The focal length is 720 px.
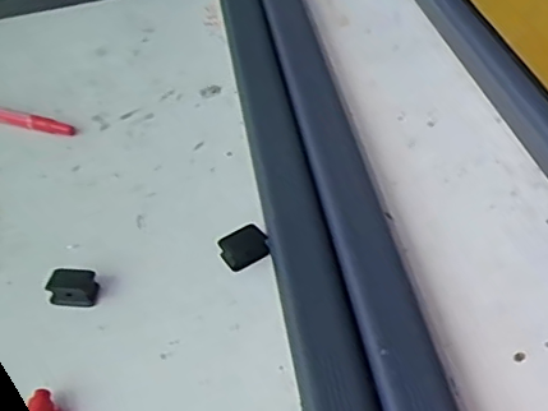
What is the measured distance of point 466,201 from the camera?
1.219ft

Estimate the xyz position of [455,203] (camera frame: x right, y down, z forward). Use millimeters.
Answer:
(93, -1, 372)

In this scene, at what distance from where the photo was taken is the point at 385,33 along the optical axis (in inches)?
19.57

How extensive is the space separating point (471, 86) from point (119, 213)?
0.222m

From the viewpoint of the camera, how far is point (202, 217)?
37.5 cm

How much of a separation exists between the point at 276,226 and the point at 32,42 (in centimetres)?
26.5

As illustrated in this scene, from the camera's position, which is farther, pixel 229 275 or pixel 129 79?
pixel 129 79

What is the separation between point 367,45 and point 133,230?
21.6 cm

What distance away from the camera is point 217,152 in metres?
0.415

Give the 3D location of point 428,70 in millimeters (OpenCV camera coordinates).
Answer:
(98, -85, 459)

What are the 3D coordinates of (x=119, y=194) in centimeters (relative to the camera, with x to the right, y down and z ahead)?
(-8.5, -0.6, 39.4)

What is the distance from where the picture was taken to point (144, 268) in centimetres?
35.3

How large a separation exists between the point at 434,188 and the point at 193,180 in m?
0.131

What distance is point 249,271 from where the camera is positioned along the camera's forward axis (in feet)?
1.139

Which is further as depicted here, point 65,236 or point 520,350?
point 65,236

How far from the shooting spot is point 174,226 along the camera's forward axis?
374 mm

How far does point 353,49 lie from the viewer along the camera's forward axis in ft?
1.588

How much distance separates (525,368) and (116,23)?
37.9 cm

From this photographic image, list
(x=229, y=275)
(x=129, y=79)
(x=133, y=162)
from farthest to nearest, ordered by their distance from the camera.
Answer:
1. (x=129, y=79)
2. (x=133, y=162)
3. (x=229, y=275)

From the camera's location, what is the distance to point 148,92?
18.23 inches

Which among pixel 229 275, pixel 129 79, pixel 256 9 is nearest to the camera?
pixel 229 275

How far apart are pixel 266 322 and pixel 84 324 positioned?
0.085m

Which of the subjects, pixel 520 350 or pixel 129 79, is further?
pixel 129 79
